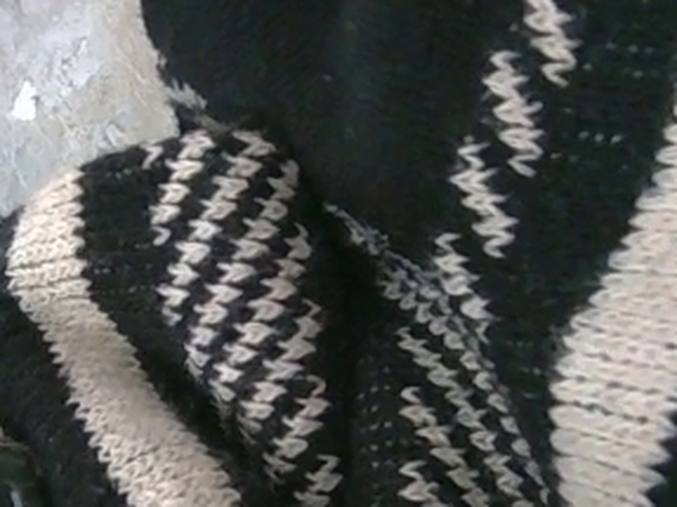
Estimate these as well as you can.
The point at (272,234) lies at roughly 4 inches from the camera.
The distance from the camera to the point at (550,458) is 3 inches.
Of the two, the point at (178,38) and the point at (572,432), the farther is the point at (178,38).
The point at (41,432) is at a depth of 4 inches.
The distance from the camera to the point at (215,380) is 3 inches.
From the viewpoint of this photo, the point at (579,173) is 3 inches away.
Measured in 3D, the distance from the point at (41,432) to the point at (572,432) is 2 inches.
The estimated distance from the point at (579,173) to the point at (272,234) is 1 inch.
